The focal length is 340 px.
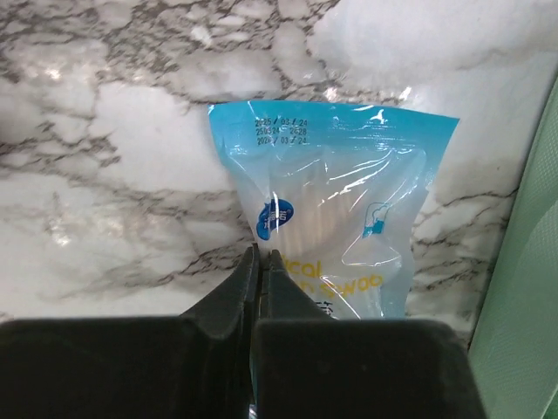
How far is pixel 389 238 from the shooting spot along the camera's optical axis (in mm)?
151

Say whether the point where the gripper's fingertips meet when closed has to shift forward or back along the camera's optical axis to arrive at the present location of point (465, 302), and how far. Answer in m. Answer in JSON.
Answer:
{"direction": "forward", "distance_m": 0.038}

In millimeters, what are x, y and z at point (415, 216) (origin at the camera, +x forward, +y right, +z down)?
(153, 60, 1)

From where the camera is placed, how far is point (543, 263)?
13.8cm

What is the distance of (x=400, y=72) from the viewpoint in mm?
141

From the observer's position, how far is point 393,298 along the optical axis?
0.535 feet

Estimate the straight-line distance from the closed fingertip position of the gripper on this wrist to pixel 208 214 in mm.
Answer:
31

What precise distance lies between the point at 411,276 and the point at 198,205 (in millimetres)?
107

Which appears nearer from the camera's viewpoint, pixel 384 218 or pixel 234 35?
pixel 234 35

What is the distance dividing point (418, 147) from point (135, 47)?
0.382ft

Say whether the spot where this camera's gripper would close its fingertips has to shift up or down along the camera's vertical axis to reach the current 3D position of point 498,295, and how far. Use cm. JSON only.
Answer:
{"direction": "down", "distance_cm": 2.2}

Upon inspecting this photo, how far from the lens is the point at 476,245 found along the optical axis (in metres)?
0.176

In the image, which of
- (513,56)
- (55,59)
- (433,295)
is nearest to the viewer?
(55,59)

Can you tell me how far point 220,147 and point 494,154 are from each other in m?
0.127

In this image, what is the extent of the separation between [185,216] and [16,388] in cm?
11.9

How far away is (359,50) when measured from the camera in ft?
0.444

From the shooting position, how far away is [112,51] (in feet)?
0.401

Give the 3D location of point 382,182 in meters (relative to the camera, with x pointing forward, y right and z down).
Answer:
(0.144, 0.043, -0.013)

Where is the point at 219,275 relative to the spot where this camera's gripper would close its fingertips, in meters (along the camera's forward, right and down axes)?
(0.009, -0.022, 0.010)

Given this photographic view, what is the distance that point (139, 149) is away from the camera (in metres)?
0.135

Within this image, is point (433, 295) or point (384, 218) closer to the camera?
point (384, 218)

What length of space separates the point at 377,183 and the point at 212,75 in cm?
7.9

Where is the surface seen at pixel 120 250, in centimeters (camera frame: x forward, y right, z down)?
(14.7, -7.0, 1.6)

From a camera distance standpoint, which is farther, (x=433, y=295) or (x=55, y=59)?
(x=433, y=295)

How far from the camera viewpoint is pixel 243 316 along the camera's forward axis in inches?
3.08

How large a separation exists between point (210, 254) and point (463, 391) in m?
0.134

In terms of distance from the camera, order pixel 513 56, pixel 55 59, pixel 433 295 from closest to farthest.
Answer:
1. pixel 55 59
2. pixel 513 56
3. pixel 433 295
